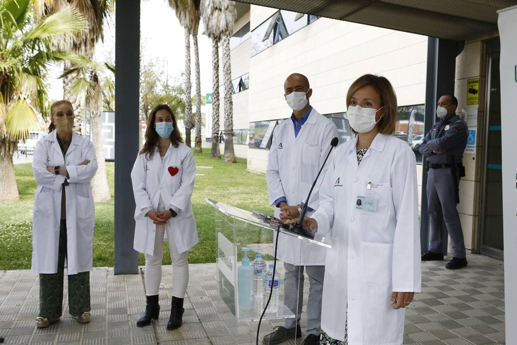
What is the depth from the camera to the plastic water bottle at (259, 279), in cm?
252.1
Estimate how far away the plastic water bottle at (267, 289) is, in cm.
251.2
